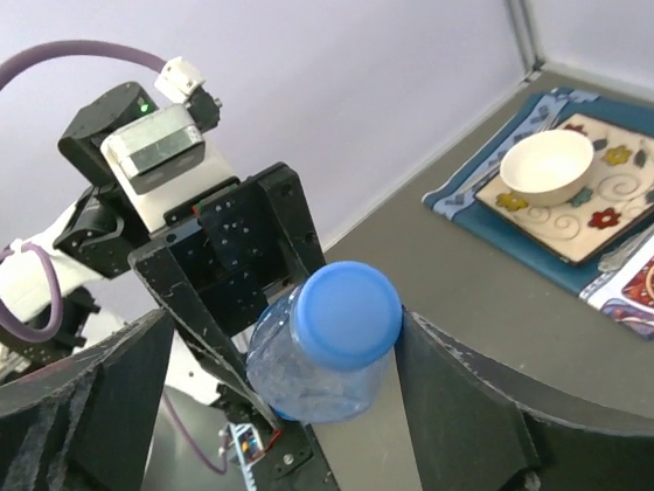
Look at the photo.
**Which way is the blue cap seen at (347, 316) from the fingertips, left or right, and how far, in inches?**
Estimate: 0.8 in right.

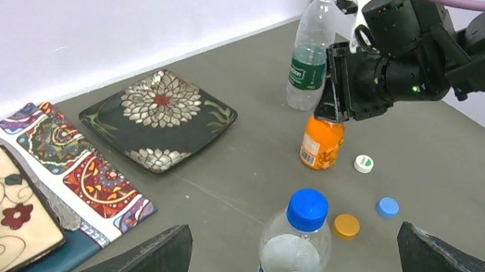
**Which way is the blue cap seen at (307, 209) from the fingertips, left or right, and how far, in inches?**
Estimate: 0.4 in right.

